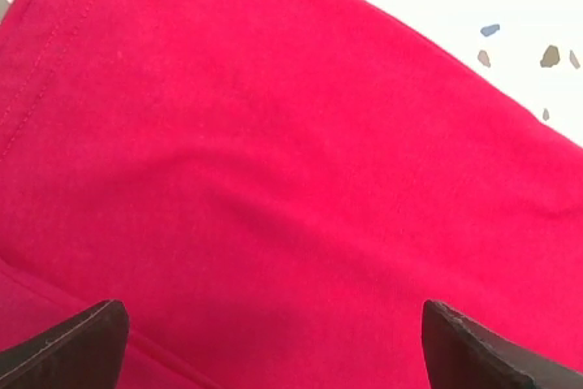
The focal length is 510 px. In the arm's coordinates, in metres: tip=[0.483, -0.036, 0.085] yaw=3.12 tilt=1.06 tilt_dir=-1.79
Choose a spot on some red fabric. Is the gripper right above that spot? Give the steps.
Red fabric: pixel (194, 135)
Spot straight below the gripper: (222, 314)
Gap right in the picture ≈ -0.015 m
Gap up in the picture ≈ 0.077 m
Picture right, in the arm's axes = (cos(yaw), sin(yaw)) = (cos(3.12), sin(3.12)) = (-1.000, 0.022)
Picture up, in the arm's axes = (-sin(yaw), cos(yaw)) = (-0.022, -1.000)
Move = gap right × picture right + gap up × picture up = -0.015 × (-1.000, 0.022) + 0.077 × (-0.022, -1.000) = (0.013, -0.077) m
Target = tip + move = (0.483, -0.036) + (0.013, -0.077) = (0.496, -0.113) m
Length of the move = √(0.013² + (-0.077)²) = 0.078 m
Lined up (within 0.02 m)? 0.078 ≥ 0.02, so no
